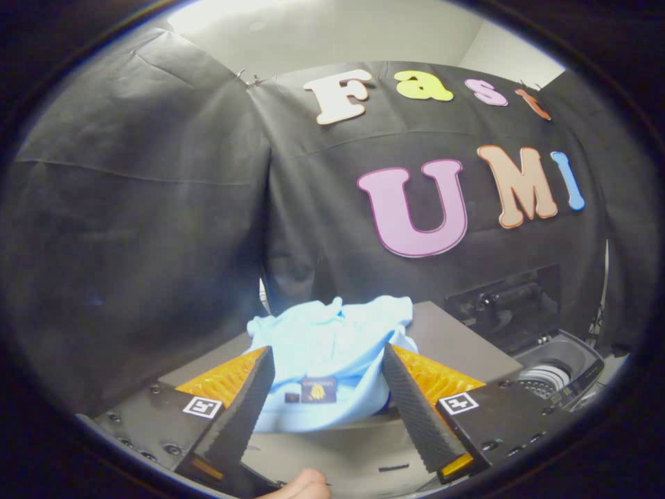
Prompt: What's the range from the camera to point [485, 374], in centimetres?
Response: It's 13.1 centimetres away.

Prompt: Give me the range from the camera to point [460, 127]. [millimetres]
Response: Around 584 millimetres.

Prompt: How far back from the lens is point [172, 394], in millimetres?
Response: Roughly 58 millimetres.

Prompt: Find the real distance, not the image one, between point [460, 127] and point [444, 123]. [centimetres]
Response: Roughly 6.0 centimetres.

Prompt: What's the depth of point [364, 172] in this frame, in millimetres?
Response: Looks like 657 millimetres.

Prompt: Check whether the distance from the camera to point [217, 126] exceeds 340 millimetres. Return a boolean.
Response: True

